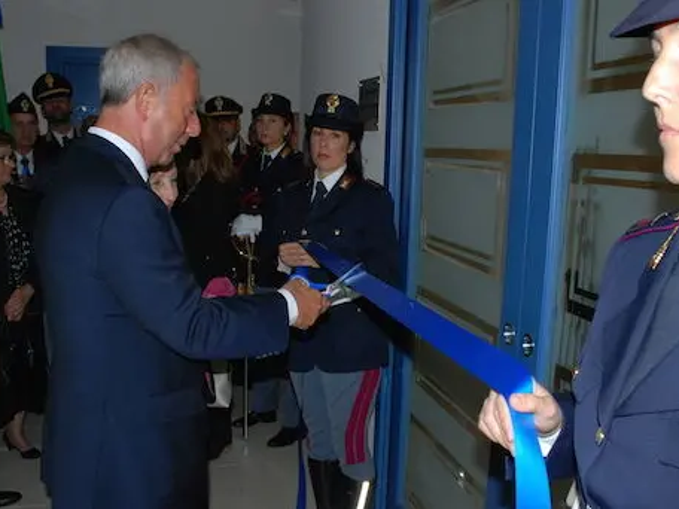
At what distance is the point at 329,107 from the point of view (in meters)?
2.68

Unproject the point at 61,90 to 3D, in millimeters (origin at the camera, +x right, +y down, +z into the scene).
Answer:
(-1930, -1144, 5039)

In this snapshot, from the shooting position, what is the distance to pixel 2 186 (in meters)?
3.26

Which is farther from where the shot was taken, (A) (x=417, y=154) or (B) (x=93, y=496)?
(A) (x=417, y=154)

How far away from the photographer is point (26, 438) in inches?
144

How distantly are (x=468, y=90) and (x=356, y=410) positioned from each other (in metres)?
1.20

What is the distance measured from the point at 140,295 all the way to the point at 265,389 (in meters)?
2.66

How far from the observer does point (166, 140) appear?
172 cm

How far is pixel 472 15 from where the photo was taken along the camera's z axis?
2183mm

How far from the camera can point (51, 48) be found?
5.81 metres

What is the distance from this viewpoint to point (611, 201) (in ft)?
5.02

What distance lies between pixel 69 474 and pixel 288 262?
3.44 feet

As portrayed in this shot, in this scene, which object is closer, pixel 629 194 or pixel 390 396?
pixel 629 194

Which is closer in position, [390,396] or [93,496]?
[93,496]

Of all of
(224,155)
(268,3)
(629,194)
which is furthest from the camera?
(268,3)

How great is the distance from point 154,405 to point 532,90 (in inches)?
46.4

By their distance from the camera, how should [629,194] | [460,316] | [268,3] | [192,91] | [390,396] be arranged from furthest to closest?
[268,3]
[390,396]
[460,316]
[192,91]
[629,194]

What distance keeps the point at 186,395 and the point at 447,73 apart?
1351mm

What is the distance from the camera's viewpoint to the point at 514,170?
1899 millimetres

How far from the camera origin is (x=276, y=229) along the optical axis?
2.87 m

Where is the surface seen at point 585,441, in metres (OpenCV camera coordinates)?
(0.31, 0.24, 0.92)

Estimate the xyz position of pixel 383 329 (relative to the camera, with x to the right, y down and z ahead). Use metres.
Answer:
(0.16, 0.28, 2.67)

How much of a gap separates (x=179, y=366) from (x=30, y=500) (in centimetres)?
188
